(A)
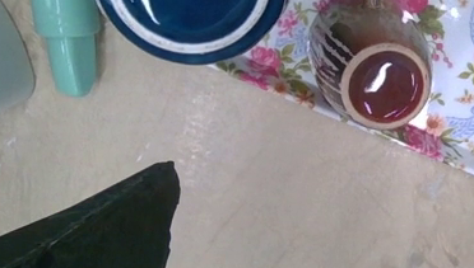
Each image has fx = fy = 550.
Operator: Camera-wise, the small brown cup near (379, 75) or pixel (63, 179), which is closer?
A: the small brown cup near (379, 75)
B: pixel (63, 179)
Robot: A
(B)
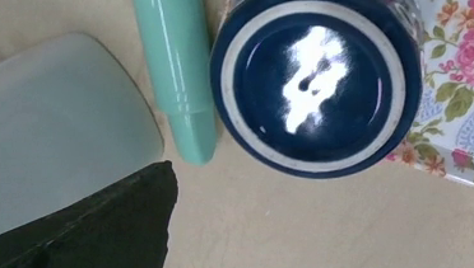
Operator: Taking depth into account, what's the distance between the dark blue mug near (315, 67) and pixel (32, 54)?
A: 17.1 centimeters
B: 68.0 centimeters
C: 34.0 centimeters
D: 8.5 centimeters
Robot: A
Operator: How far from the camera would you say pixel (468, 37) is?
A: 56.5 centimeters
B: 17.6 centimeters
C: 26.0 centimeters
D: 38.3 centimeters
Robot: C
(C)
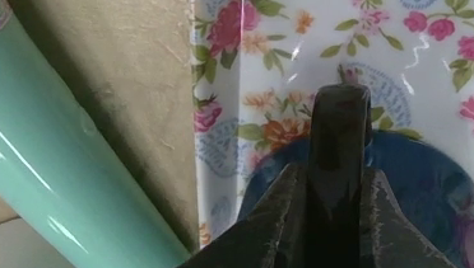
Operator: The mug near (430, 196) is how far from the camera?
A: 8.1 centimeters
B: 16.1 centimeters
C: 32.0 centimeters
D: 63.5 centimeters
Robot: B
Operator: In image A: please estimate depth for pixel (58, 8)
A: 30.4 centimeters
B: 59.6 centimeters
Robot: A
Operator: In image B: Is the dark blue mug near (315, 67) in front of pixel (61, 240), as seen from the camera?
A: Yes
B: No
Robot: B
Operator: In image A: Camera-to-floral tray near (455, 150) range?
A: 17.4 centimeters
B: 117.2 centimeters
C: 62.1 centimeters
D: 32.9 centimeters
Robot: D
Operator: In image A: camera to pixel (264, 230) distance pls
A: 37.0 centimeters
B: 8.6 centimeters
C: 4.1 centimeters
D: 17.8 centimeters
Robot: A
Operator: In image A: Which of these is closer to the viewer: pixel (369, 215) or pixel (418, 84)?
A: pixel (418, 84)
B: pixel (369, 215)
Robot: A
